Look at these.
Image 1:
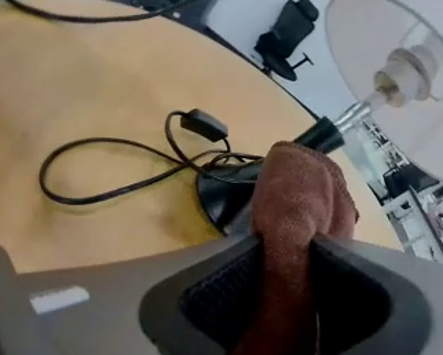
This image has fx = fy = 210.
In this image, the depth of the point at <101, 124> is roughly 20.3 cm.
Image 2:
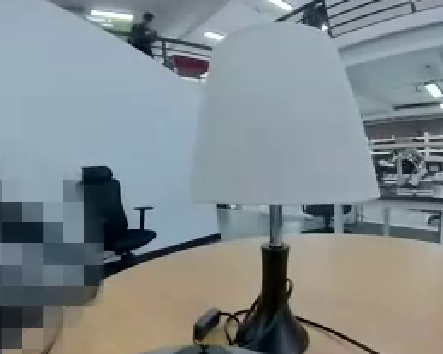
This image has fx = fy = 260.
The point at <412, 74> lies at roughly 335.9 cm from the camera.
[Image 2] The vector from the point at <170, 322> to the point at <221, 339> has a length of 9.5 cm.
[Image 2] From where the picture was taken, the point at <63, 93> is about 217.4 cm away.
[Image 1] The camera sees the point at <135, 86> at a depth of 25.1 cm.
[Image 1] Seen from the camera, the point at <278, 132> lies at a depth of 39.9 cm.
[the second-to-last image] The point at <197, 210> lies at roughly 21.8 cm from the camera.
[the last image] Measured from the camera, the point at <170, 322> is 35.1 cm away.
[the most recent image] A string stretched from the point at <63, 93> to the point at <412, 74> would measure 453.3 cm.
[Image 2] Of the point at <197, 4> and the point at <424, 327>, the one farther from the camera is the point at <197, 4>.
